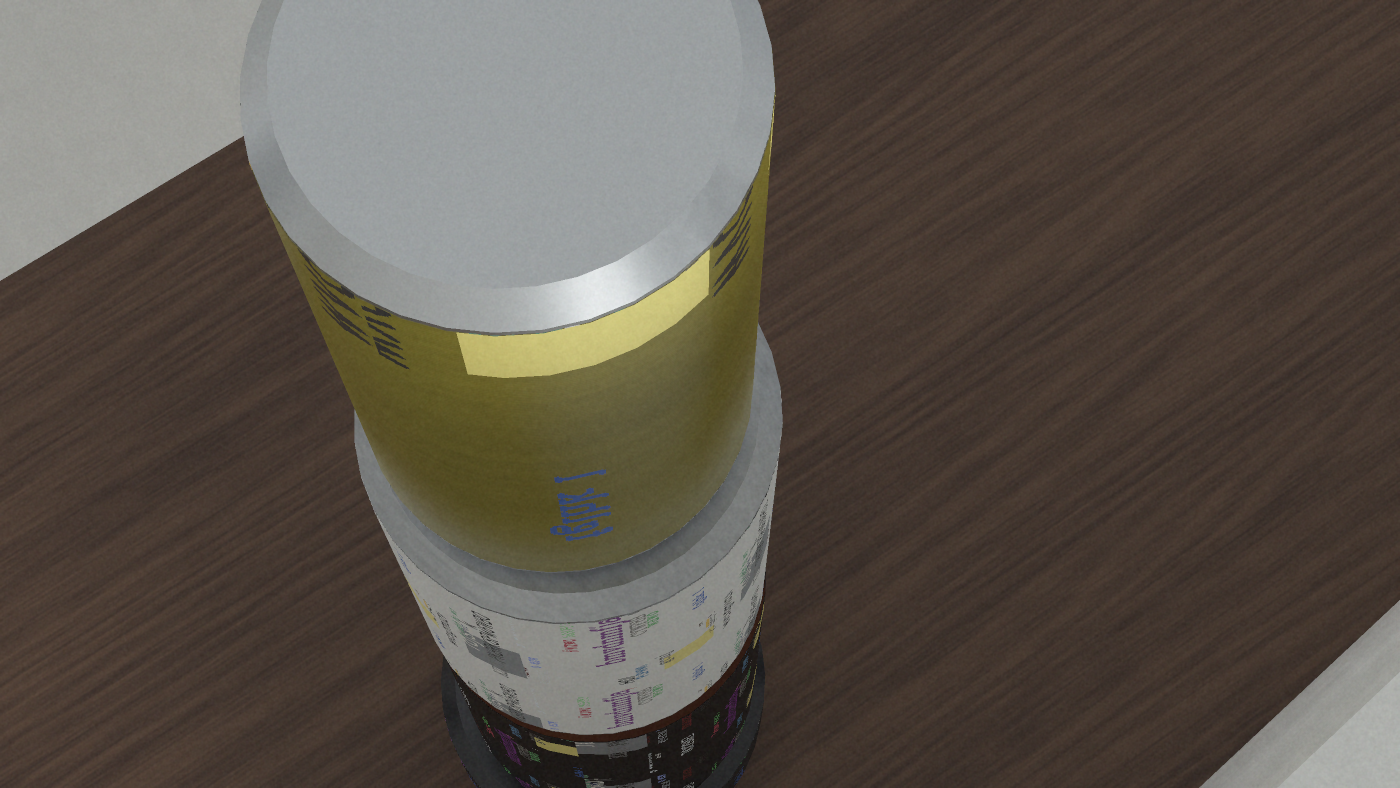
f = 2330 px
Say how far the can at (x=527, y=250) is from the surface at (x=745, y=774). Answer in centimetres. Tell me briefly. I get 37.9 cm.
What distance is the can at (x=527, y=250) from the camera at (centimetres)? Tell me briefly. Maybe 27.5 cm.
What's the depth to the surface at (x=745, y=774) (centimetres)? Tell me briefly. The surface at (x=745, y=774) sits about 63.3 cm away.
What is the direct line distance between the surface at (x=844, y=549) and the surface at (x=1273, y=345) (centimetres)? Tell me briefly. They're about 14.0 cm apart.
Looking at this photo, what's the depth of the surface at (x=844, y=549) (centimetres)? Tell me briefly. 65.3 cm from the camera.
How far back from the lens is the surface at (x=717, y=430) (centimetres)? Tell me briefly. Its depth is about 35.6 cm.
What is the distance between the surface at (x=717, y=430) and the surface at (x=408, y=773), measured point to point (centimetres)? Tell me briefly. approx 30.5 cm
Say the depth of the surface at (x=461, y=685). Answer in centimetres. Tell me briefly. Roughly 51.2 cm.
